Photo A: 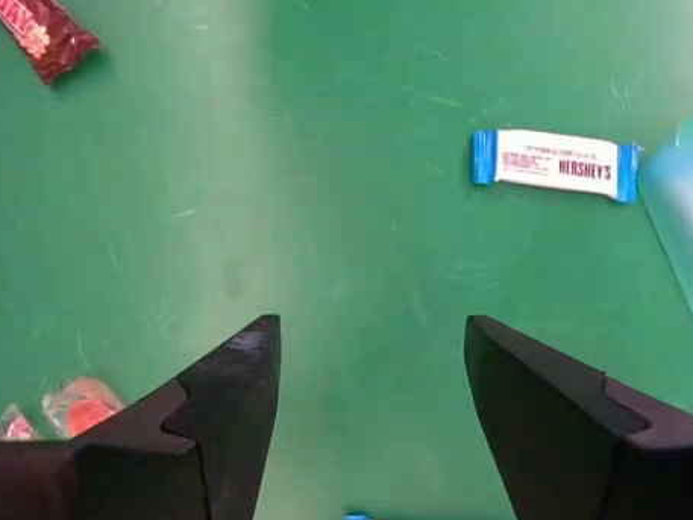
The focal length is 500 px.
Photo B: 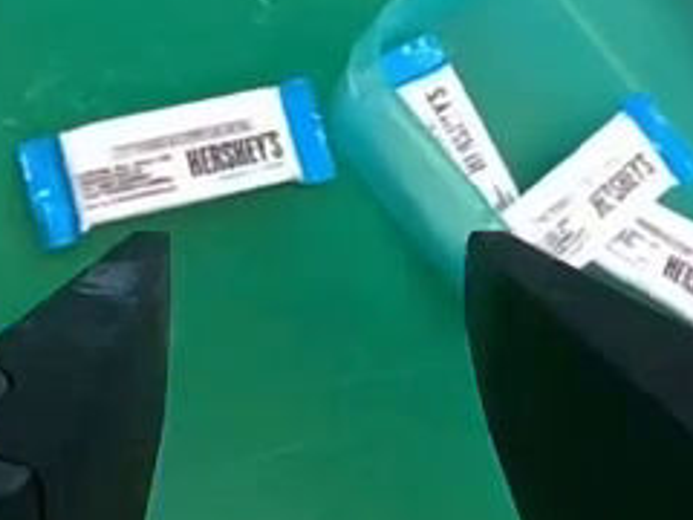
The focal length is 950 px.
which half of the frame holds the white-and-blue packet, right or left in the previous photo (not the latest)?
right
